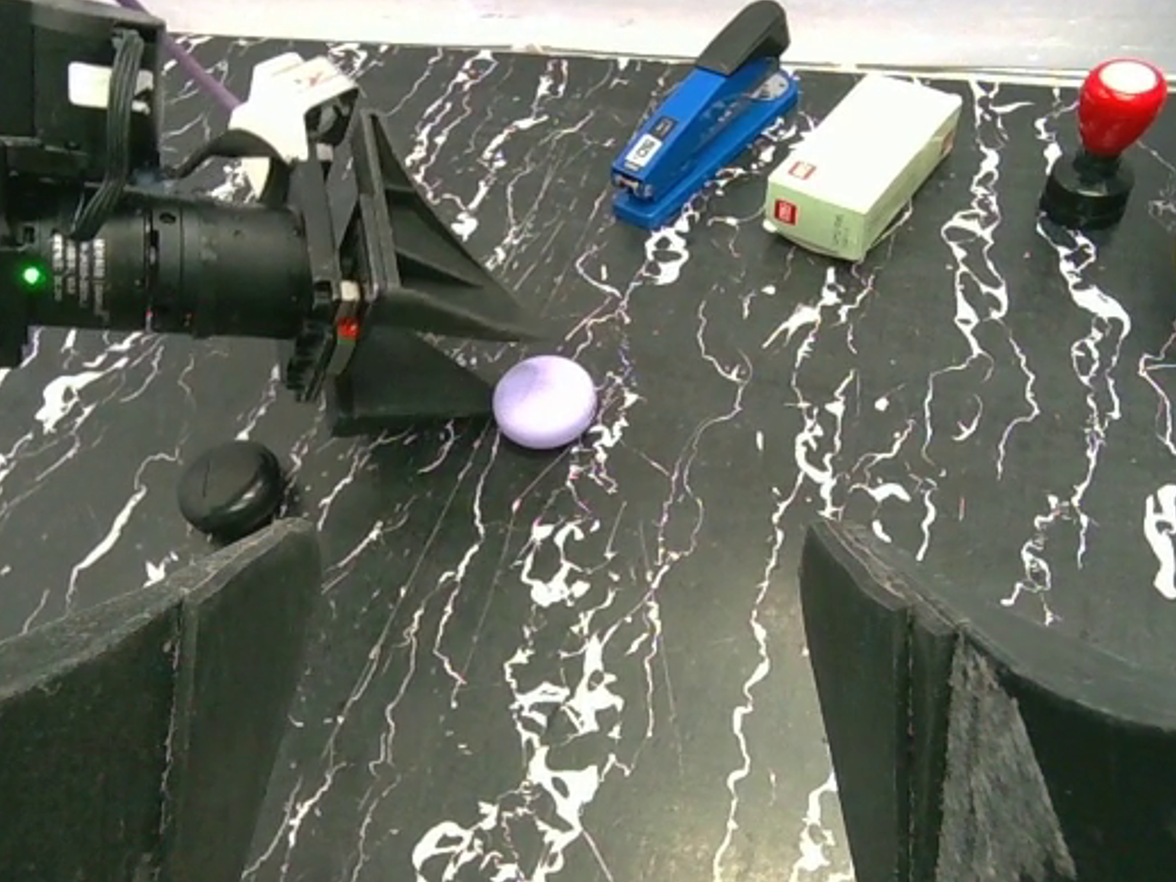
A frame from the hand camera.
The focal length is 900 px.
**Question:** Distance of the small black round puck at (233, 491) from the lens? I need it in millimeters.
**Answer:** 418 millimeters

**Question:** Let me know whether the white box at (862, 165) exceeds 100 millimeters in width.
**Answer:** nope

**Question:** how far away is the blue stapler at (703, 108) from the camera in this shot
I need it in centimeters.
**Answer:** 49.6 centimeters

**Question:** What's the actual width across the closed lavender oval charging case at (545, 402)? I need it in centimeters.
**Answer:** 4.8 centimeters

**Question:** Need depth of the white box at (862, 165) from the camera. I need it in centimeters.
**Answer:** 45.8 centimeters

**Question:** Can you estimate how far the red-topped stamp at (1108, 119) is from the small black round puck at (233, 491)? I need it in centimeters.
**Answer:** 44.5 centimeters

